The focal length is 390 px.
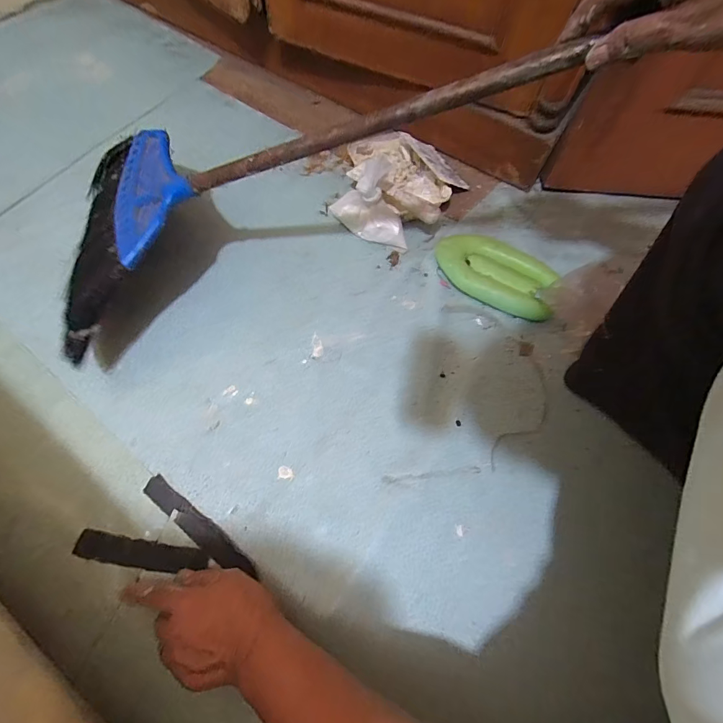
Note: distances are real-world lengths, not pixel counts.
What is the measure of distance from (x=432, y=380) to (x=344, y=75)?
0.561 metres

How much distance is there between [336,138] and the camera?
35.6cm

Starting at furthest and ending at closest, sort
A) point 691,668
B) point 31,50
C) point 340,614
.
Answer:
1. point 31,50
2. point 340,614
3. point 691,668

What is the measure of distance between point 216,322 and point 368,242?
0.844 ft

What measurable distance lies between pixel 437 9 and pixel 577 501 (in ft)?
2.691

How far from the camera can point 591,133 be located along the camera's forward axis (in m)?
0.554

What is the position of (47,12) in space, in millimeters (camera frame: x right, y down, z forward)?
(-625, -694, 759)

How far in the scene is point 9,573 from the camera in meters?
0.389

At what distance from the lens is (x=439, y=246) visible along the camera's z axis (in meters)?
0.568

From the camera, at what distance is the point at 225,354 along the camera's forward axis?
51.3cm

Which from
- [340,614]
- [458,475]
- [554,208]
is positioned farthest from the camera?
[554,208]

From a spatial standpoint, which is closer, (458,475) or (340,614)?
(340,614)

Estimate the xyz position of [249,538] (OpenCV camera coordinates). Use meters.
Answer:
(-0.123, 0.194, 0.430)

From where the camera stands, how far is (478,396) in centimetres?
50.3

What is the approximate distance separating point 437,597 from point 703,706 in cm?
26.4

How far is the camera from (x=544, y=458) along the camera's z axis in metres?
0.479

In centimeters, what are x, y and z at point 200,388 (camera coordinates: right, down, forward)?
(-20.5, 3.5, 49.6)

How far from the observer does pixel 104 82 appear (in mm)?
736

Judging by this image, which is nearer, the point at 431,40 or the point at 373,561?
the point at 373,561

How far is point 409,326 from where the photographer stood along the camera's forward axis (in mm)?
547

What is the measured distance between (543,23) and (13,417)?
1006mm

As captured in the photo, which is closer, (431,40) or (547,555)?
(547,555)

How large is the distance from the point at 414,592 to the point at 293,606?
0.126 m
